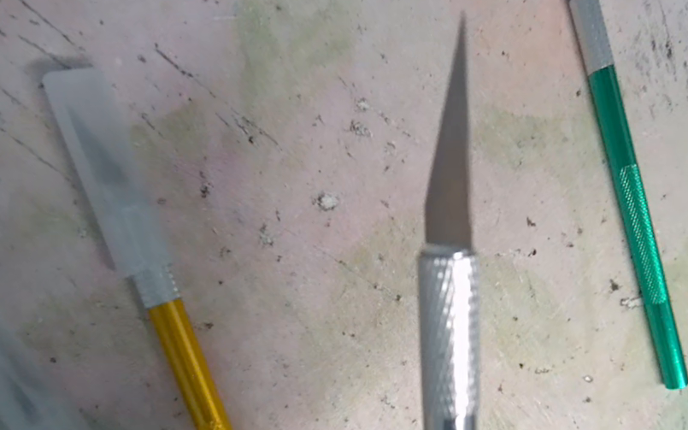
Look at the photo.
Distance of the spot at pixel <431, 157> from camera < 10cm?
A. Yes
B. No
B
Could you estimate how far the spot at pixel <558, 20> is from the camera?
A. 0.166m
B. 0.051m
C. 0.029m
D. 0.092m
A
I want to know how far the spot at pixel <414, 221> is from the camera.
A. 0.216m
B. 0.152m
B
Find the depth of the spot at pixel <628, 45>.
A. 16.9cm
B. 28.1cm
A
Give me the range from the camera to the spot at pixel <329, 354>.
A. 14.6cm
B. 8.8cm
A
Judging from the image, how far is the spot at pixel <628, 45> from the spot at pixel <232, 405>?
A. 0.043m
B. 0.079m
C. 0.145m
C
